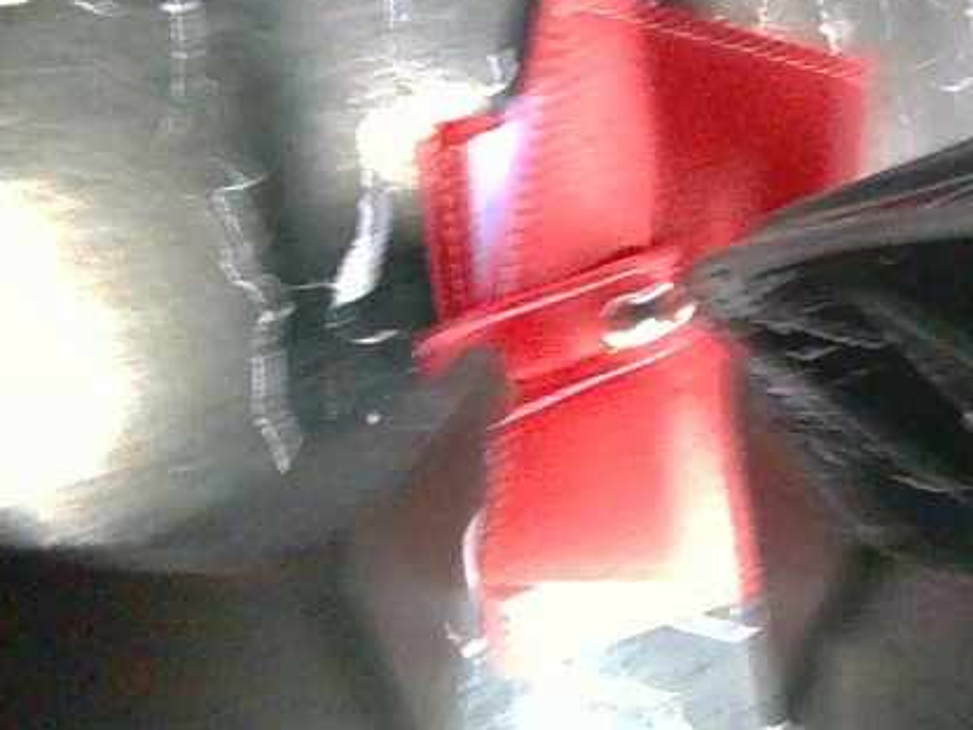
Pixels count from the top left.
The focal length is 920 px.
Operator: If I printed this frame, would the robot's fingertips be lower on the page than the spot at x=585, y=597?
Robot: No.
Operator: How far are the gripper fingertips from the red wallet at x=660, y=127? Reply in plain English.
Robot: Estimated at 4.3 cm.
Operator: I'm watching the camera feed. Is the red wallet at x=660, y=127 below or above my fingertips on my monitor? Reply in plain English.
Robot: In the picture, the red wallet at x=660, y=127 is above the fingertips.
